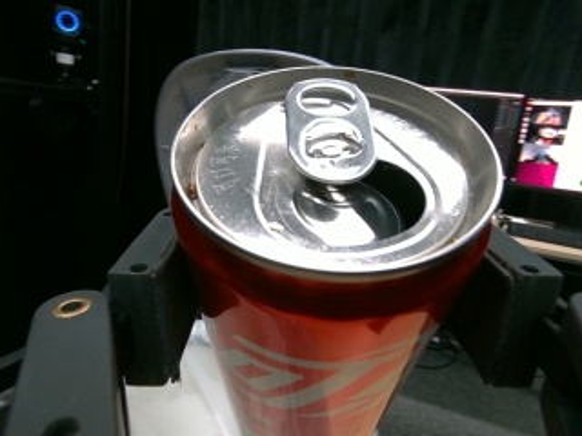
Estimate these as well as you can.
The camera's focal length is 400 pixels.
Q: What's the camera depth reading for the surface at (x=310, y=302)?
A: 2.5 inches.
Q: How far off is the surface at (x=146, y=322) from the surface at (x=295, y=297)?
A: Approximately 1.2 inches.
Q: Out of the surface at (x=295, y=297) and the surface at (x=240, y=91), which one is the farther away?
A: the surface at (x=240, y=91)
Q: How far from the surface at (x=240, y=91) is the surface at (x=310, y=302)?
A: Looks like 2.1 inches.
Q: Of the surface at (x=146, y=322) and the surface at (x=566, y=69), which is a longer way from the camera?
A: The surface at (x=566, y=69).
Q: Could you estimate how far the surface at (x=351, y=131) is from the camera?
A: Depth: 3.3 inches.
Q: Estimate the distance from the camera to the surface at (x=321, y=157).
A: Roughly 3.1 inches from the viewpoint.
